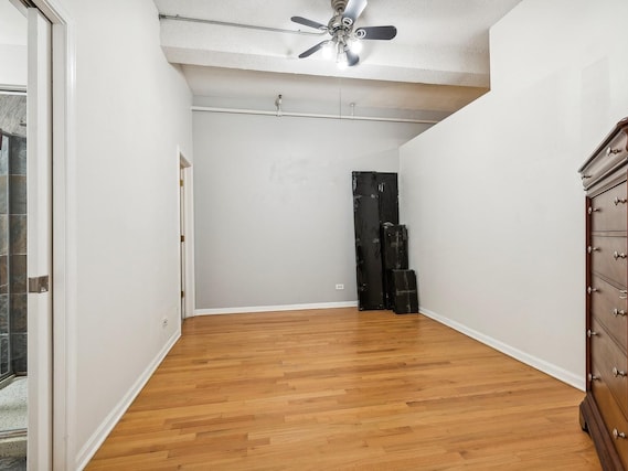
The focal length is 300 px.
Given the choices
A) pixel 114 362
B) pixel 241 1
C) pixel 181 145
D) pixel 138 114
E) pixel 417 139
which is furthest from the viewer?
pixel 417 139

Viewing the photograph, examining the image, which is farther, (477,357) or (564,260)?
(477,357)

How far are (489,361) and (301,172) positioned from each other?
3220mm

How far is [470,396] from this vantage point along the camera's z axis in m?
2.06

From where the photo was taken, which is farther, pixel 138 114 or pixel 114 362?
pixel 138 114

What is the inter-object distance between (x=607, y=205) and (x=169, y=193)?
10.5ft

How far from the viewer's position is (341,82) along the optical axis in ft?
13.1

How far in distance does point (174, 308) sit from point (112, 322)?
4.72 feet

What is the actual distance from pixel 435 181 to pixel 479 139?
32.7 inches

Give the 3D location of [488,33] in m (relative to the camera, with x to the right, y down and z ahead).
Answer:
(1.76, -2.05, 3.11)

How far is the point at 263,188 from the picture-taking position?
439cm

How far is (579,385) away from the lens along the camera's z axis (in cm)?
213

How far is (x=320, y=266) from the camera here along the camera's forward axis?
4.53m

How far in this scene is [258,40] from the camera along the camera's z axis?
118 inches

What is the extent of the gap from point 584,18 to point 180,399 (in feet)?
12.4

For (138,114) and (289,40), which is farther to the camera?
(289,40)

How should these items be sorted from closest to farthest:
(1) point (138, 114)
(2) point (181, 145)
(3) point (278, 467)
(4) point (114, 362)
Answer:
(3) point (278, 467) < (4) point (114, 362) < (1) point (138, 114) < (2) point (181, 145)

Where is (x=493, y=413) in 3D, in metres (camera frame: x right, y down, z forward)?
(1.09, 1.08, 1.87)

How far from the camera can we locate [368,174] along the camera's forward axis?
15.0 feet

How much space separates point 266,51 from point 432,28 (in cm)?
166

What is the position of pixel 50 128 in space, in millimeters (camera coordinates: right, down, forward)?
(-1173, -476, 1327)

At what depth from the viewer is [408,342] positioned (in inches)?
122

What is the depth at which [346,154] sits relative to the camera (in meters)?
4.63
